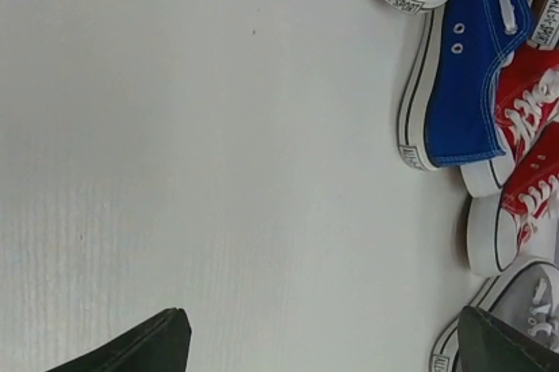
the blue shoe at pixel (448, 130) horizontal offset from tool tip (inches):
3.8 right
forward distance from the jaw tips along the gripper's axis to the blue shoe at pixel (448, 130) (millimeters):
249
